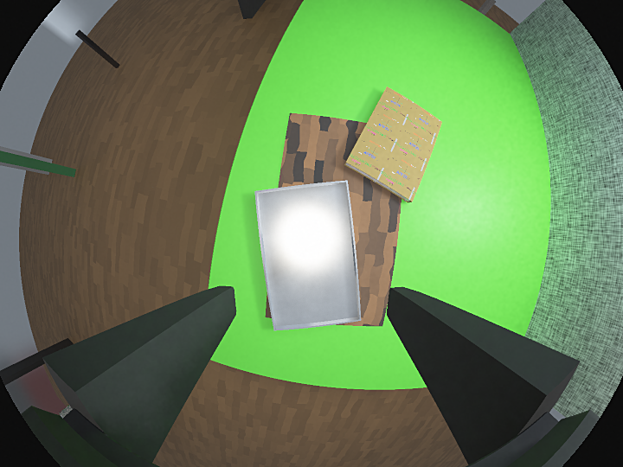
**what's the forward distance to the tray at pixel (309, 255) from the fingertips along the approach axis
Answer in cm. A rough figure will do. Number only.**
25

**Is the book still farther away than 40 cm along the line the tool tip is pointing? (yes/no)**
no

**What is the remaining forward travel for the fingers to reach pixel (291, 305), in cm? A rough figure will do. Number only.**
24

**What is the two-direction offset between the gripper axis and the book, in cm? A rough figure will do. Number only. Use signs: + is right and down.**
15, -18

